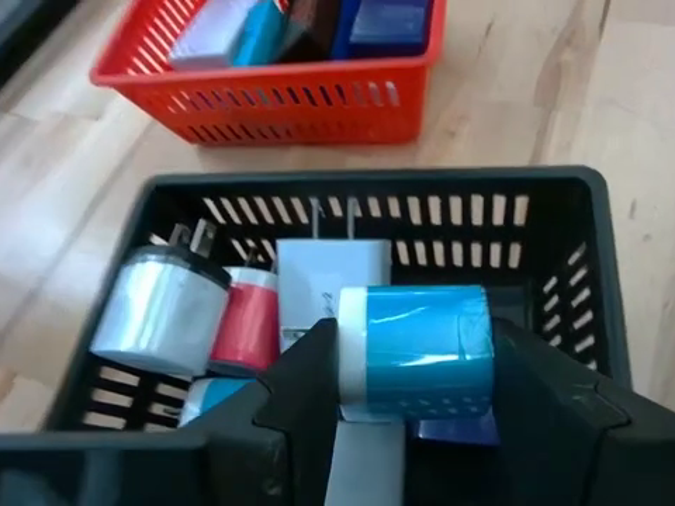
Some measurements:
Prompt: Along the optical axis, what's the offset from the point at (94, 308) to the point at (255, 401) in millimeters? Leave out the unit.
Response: -78

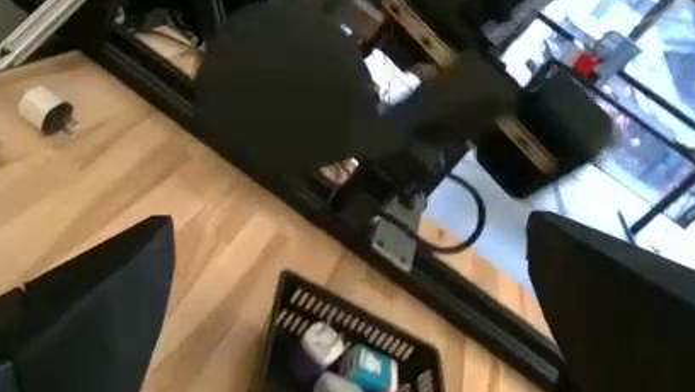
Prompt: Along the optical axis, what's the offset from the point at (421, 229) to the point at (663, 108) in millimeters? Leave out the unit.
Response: 3005

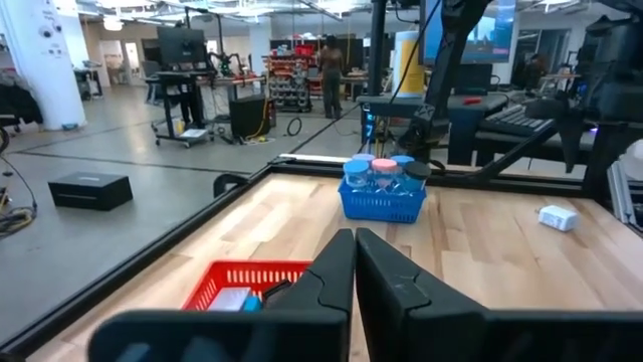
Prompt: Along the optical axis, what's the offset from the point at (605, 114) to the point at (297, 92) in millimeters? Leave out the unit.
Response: 4807

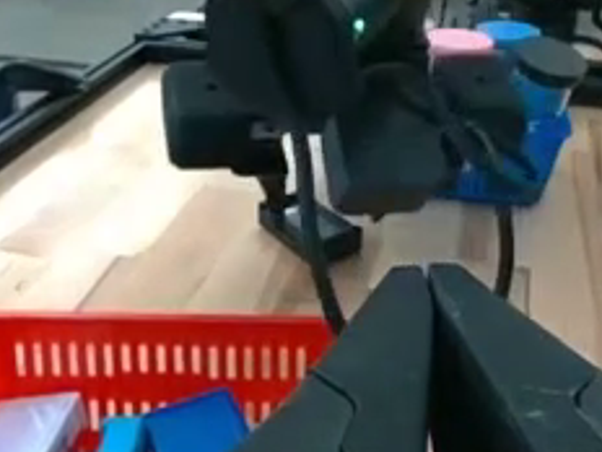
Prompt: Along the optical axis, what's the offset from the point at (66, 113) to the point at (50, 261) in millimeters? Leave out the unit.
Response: -175

